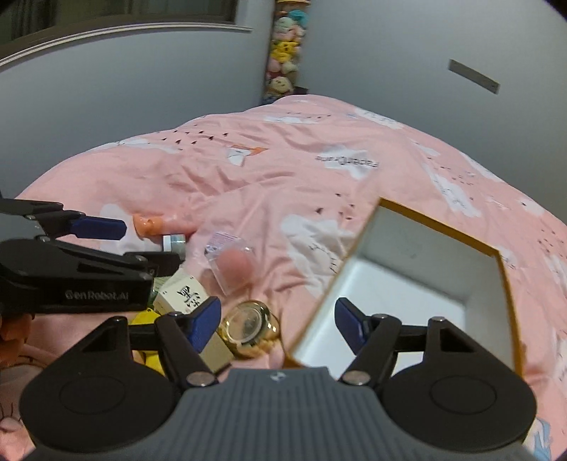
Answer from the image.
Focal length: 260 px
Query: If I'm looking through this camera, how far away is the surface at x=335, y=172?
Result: about 25.2 in
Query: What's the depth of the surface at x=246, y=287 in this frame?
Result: about 14.2 in
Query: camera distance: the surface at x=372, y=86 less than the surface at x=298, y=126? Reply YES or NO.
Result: NO
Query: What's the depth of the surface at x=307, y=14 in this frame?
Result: about 60.1 in
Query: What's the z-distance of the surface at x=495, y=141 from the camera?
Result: about 55.4 in
